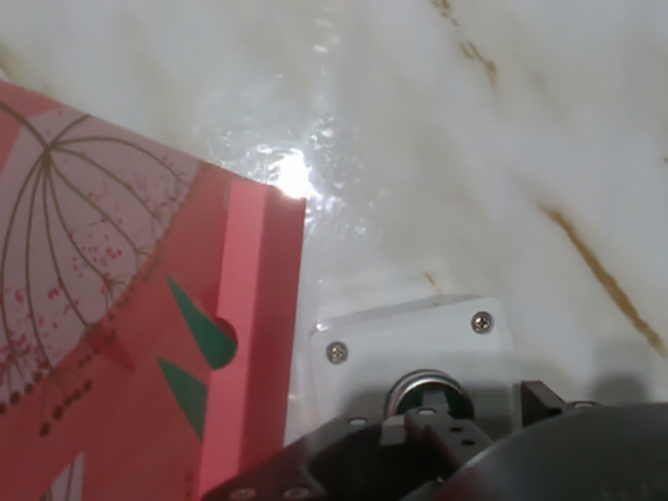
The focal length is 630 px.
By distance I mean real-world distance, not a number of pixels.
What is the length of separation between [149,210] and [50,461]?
8.5 cm

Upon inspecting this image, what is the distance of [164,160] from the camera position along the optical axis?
0.760ft

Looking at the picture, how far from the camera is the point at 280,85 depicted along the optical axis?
0.978 ft

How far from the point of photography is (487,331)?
0.721 ft

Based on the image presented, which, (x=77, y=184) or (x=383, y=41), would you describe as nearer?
(x=77, y=184)

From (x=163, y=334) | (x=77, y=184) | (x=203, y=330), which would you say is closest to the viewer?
(x=77, y=184)

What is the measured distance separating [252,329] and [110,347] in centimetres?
6.5

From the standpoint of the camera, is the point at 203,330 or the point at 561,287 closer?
the point at 203,330

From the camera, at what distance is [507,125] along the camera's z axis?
0.299m

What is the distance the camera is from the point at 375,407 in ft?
0.714

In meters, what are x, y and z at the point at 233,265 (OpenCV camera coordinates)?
(-0.042, 0.006, 0.265)

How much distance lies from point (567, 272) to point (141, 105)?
0.701 feet

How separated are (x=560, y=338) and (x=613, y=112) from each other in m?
0.113

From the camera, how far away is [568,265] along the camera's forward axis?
296 millimetres

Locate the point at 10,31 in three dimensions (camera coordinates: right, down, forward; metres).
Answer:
(-0.146, -0.099, 0.297)

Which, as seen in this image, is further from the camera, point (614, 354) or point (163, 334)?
point (614, 354)

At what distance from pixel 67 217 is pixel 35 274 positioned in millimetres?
19

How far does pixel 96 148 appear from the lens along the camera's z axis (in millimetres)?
202

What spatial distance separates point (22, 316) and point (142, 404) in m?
0.062

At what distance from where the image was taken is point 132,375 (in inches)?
8.73

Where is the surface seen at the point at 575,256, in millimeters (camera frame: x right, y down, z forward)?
(116, 3, 296)

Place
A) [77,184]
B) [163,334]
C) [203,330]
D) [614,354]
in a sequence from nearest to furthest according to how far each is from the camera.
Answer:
[77,184], [163,334], [203,330], [614,354]

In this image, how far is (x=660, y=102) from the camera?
0.301m
